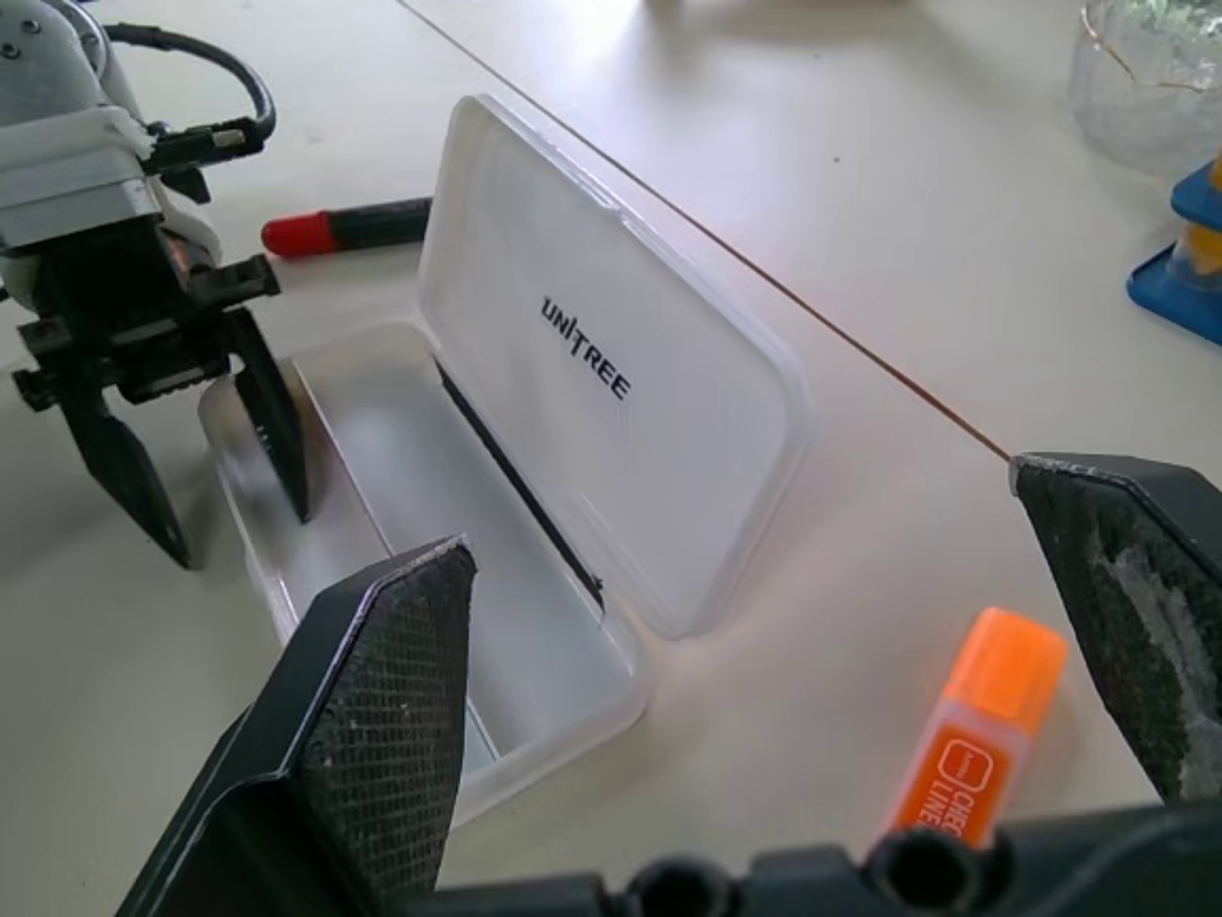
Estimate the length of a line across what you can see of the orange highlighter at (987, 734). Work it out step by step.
Actual span ~ 2.7 cm
Endpoints: (935, 712), (1028, 753)
Span in pixels = sqrt((1028 - 935)**2 + (753 - 712)**2) = 102 px
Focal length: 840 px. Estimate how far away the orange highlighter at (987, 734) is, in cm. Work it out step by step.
Distance from the camera = focal length * actual span / span in pixels = 840 * 2.7 / 102 = 22.2 cm
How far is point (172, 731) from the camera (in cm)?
22.7
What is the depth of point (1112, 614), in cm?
8.0
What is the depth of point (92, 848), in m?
0.207
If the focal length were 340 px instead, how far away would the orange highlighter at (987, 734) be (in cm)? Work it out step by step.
Distance from the camera = focal length * actual span / span in pixels = 340 * 2.7 / 102 = 9.0 cm
